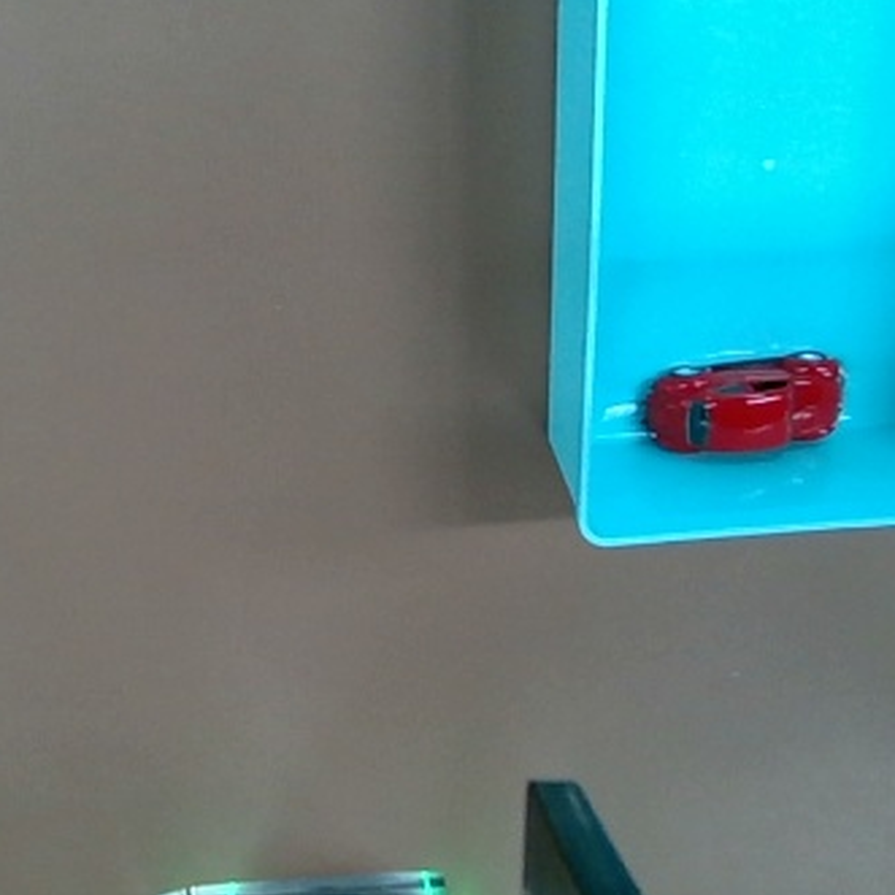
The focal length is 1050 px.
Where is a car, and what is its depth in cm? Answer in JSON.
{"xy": [736, 406], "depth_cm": 56.4}
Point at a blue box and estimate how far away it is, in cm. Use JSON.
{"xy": [858, 120], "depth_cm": 54.1}
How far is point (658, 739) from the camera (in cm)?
67.9
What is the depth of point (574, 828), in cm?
12.9
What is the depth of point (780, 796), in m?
0.698
